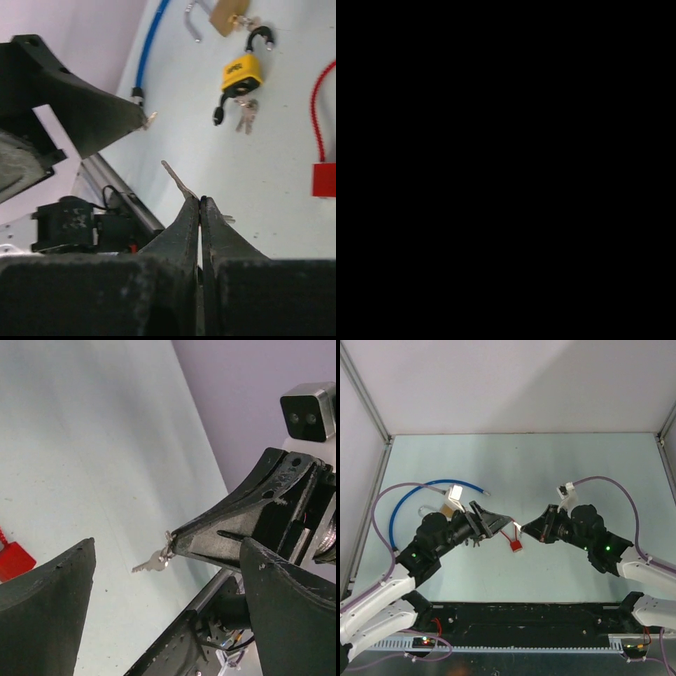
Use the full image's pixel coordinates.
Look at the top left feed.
Q1. From this vantage point, how far off is the yellow padlock seen at <240, 72>? [centimetres] Answer in JSON.
A1. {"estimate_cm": 34.5}

Q2. Range to the brass padlock seen at <228, 14>? [centimetres] Answer in JSON.
A2. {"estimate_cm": 39.5}

Q3. Work out how far the spot at <139, 41> is from the camera's viewpoint. [centimetres] Answer in JSON.
A3. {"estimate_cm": 62.2}

Q4. checking depth order, the spot at <286, 181> or the spot at <39, 184> nearer the camera? Answer in JSON.
A4. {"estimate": "spot at <286, 181>"}

